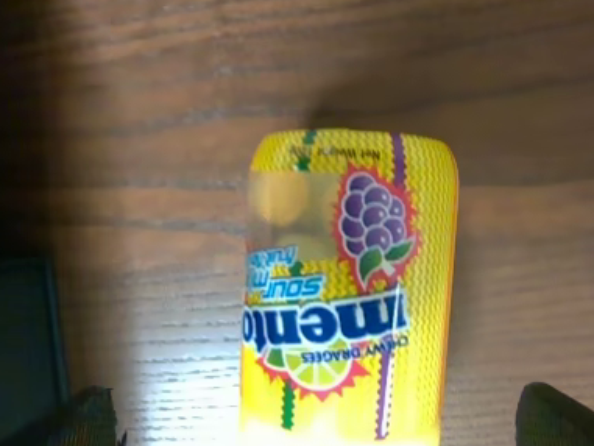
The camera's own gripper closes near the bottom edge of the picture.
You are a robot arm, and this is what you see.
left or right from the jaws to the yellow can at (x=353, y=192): right
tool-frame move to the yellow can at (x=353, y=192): 10 mm to the right, 33 mm up, 38 mm forward
